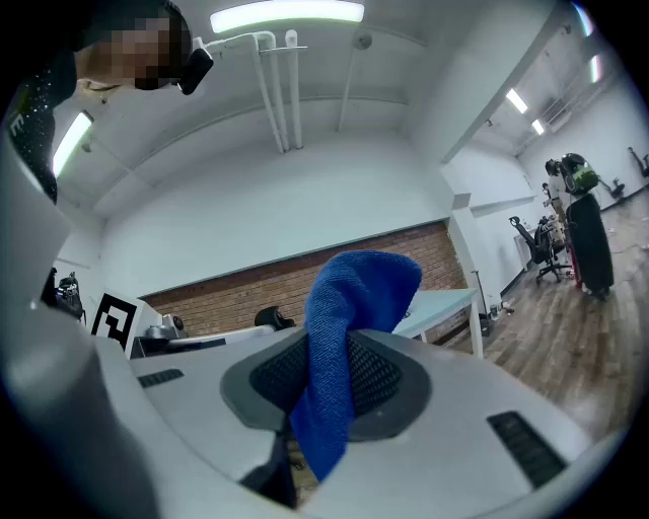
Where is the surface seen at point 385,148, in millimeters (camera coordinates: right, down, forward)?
(850, -1522, 1867)

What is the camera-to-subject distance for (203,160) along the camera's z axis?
1.645 m

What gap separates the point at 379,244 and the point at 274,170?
150.4 centimetres

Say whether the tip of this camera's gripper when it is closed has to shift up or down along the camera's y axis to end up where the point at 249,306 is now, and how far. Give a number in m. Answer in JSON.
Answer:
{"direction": "down", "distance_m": 0.475}

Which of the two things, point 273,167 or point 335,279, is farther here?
point 273,167

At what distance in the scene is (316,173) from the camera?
166.6 centimetres

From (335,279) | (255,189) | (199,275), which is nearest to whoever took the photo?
(335,279)

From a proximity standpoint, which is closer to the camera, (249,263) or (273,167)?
(249,263)

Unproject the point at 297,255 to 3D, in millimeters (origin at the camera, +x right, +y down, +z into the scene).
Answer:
(-286, 14, 1500)

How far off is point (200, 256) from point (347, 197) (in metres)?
1.714

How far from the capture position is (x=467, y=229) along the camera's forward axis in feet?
5.144

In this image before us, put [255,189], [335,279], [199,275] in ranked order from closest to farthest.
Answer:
[335,279] < [199,275] < [255,189]

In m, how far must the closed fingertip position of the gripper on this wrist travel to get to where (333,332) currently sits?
0.015

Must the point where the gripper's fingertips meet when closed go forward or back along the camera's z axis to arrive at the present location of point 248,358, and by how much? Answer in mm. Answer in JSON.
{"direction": "back", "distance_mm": 47}

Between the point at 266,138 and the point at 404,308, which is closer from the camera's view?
the point at 404,308

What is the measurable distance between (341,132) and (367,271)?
2.542 metres

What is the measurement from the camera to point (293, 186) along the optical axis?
1608 millimetres

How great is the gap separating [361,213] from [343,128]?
1.504 m

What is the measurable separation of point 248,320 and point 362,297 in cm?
164.2

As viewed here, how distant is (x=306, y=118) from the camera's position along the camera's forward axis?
1.633m

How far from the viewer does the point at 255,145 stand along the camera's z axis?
5.697 feet

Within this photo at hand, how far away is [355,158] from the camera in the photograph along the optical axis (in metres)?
1.767

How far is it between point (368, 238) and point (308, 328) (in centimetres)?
164.5

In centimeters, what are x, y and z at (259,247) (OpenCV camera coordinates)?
(-65.6, -6.5, 142.2)

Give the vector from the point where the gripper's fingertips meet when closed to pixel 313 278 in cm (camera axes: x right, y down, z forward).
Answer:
(-12.0, 18.5, 141.7)

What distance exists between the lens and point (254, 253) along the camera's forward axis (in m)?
1.406

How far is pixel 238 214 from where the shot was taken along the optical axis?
1.490 meters
